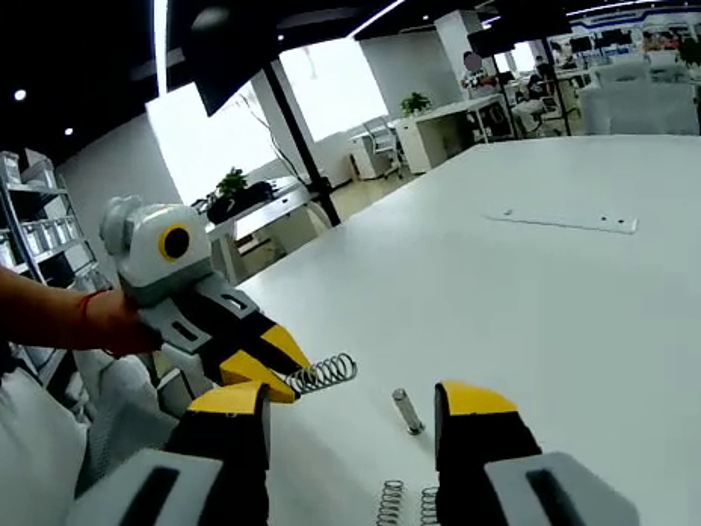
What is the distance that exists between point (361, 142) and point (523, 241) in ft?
15.342

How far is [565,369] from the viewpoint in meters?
0.243

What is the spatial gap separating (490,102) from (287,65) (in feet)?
10.623

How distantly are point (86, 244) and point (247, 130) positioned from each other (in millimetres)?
2791

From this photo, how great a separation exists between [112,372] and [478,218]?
2.149ft

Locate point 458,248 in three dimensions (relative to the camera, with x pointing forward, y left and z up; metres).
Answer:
(0.534, -0.187, 0.023)

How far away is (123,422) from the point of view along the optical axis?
236 millimetres

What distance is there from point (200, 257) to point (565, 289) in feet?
1.299

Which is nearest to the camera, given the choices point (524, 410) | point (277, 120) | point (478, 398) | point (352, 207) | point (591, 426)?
point (478, 398)

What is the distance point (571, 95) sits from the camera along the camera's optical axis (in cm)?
333.8

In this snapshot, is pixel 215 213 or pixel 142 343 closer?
pixel 142 343

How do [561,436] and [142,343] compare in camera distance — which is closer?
[561,436]

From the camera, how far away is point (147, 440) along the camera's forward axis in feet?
0.801

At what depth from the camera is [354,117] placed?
511.4cm

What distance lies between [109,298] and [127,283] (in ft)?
0.159

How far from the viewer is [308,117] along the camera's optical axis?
477.7 cm

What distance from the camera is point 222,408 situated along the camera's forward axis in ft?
0.268

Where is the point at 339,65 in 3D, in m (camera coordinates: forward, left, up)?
(4.783, 0.207, 3.403)

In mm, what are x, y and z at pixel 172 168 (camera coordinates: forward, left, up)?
(3916, 2545, 1302)

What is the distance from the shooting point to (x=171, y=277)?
214mm

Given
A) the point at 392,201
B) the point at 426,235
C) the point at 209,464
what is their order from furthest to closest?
the point at 392,201, the point at 426,235, the point at 209,464

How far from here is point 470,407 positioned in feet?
0.279

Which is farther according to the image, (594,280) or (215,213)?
(215,213)
